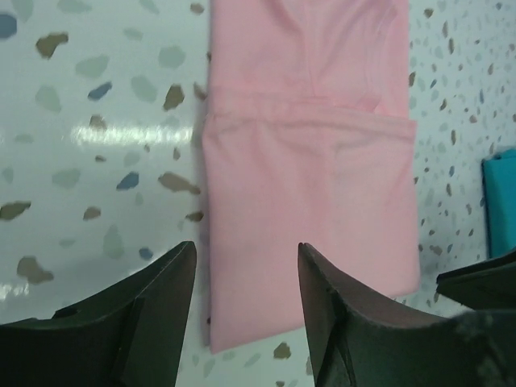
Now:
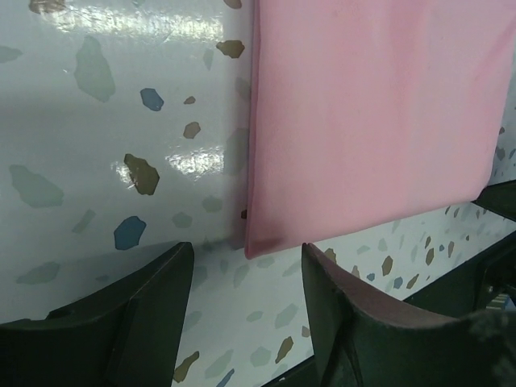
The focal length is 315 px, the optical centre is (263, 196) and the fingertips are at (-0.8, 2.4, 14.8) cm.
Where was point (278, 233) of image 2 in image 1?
[233, 334]
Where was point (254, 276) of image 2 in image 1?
[221, 367]
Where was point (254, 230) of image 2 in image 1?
[216, 330]
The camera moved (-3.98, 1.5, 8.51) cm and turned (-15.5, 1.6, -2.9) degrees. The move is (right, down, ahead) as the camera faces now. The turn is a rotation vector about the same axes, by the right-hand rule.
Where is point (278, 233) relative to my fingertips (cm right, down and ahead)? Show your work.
In image 1: (233, 334)
Lens distortion: small
Corrected for the turn = (233, 334) rotated by (15.5, -1.6, 2.9) degrees = (222, 240)
Disparity in x = 222 − 278 = -56 px
Pixels from centre = 222 − 263 = -41 px
Depth = (focal length × move right − pixels from centre × move ahead) / disparity = (315 × (-3.98) − (-41) × 8.51) / (-56) = (-1253.7 − (-348.91)) / (-56) = -904.79 / (-56) = 16.2 cm
Right of the camera = (x − centre x) × depth / focal length = (278 − 263) × 16.2 / 315 = 0.8 cm
Down from the camera = (y − centre y) × depth / focal length = (233 − 196) × 16.2 / 315 = 1.9 cm
Offset = (right, down, depth) − fingertips = (0.8, 1.9, 16.2) − (-0.8, 2.4, 14.8) = (1.6, -0.5, 1.4) cm
Between the fingers? maybe
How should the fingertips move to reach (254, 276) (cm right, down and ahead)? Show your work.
In image 1: (221, 367)
Lens distortion: small
Corrected for the turn = (221, 367) rotated by (15.5, -1.6, 2.9) degrees = (211, 267)
Disparity in x = 211 − 254 = -43 px
Pixels from centre = 211 − 263 = -52 px
Depth = (focal length × move right − pixels from centre × move ahead) / disparity = (315 × (-3.98) − (-52) × 8.51) / (-43) = (-1253.7 − (-442.52)) / (-43) = -811.18 / (-43) = 18.9 cm
Right of the camera = (x − centre x) × depth / focal length = (254 − 263) × 18.9 / 315 = -0.5 cm
Down from the camera = (y − centre y) × depth / focal length = (276 − 196) × 18.9 / 315 = 4.8 cm
Offset = (right, down, depth) − fingertips = (-0.5, 4.8, 18.9) − (-0.8, 2.4, 14.8) = (0.3, 2.4, 4.1) cm
Between the fingers? no
